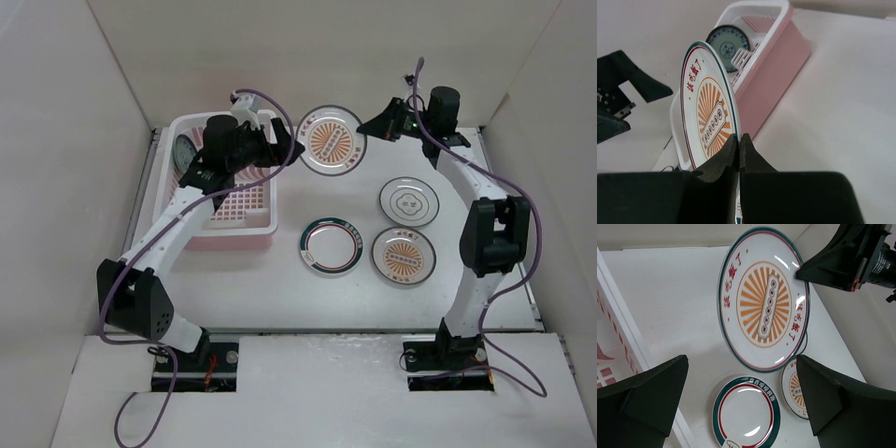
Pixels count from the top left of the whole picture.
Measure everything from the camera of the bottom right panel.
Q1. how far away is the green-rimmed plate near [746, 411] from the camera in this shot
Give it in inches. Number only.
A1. 16.9

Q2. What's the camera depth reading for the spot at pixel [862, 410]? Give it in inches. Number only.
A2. 2.5

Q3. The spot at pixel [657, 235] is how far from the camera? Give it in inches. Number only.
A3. 17.2

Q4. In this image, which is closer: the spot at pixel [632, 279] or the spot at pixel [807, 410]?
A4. spot at pixel [807, 410]

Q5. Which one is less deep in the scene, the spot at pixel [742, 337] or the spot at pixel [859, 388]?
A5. spot at pixel [859, 388]

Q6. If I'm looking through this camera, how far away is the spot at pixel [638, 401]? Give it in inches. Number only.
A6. 3.3

